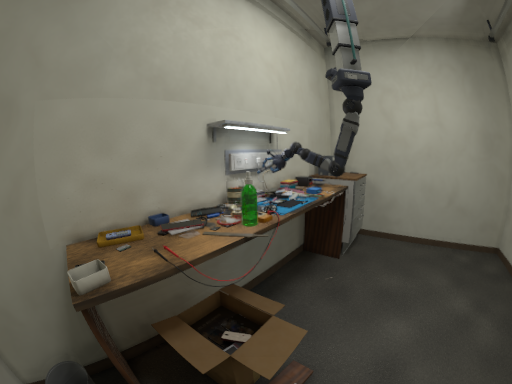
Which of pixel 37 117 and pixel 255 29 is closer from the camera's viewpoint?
pixel 37 117

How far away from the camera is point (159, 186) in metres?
0.956

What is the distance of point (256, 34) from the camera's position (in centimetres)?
134.9

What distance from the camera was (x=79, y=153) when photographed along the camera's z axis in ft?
2.088

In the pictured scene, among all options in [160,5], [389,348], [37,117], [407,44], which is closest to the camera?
[37,117]

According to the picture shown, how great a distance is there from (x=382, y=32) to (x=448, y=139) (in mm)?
1485

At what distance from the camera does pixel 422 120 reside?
5.948ft

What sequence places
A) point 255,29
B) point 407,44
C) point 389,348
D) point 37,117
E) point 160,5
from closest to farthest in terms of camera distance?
point 37,117 → point 160,5 → point 389,348 → point 255,29 → point 407,44

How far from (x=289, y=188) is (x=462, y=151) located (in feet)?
7.030

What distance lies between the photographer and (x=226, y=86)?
3.960 feet

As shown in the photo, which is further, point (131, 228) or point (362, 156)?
point (362, 156)

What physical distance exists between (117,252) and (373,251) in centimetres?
234.7

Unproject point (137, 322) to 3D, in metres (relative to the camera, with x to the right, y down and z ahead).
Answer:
(-0.642, 0.707, 0.861)

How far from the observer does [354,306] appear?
1.256 metres

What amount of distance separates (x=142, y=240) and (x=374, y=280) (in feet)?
5.825

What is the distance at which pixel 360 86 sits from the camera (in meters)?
0.879

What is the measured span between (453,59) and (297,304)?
10.260 ft

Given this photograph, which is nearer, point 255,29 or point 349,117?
point 349,117

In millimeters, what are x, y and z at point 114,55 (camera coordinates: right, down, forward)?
(-642, -619, 661)

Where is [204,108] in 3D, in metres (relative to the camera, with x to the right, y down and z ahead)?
(-0.292, -0.474, 1.107)

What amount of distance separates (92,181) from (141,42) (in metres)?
0.701

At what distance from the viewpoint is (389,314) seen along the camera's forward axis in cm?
108.9

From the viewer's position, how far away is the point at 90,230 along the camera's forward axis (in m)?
0.697
